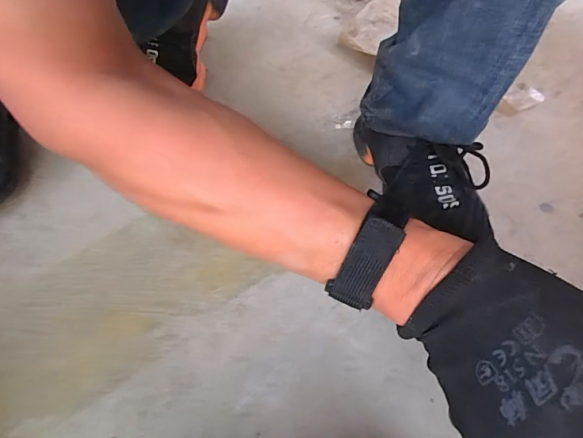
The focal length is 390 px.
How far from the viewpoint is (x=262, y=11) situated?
0.67 meters

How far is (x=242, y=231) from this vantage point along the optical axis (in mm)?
219

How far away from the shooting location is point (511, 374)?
0.16 m

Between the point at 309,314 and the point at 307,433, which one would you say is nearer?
the point at 307,433

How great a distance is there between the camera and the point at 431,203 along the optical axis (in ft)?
1.10

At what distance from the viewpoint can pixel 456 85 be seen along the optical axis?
0.27 m

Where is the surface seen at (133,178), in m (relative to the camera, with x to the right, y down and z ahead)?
(-0.086, -0.022, 0.214)

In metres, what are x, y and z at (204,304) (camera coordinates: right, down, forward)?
(-0.082, 0.081, 0.369)

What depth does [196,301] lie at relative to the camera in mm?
370

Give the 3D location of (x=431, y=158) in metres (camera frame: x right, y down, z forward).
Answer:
(0.125, -0.054, 0.340)

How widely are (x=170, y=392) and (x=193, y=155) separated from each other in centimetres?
21.7

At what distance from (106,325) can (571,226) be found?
0.48 meters

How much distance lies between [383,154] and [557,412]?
263 mm

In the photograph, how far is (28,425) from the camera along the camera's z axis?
0.31 metres

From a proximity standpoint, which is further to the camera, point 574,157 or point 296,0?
point 296,0

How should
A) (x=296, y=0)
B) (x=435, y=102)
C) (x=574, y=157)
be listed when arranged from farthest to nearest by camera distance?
(x=296, y=0)
(x=574, y=157)
(x=435, y=102)

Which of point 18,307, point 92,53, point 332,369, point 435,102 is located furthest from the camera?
point 18,307

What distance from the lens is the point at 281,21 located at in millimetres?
651

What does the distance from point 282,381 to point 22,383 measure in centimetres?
22.1

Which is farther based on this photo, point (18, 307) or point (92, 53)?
point (18, 307)

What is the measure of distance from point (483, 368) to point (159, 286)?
298 mm

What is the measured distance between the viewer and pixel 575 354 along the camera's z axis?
150 mm

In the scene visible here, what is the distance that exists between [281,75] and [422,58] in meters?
0.35
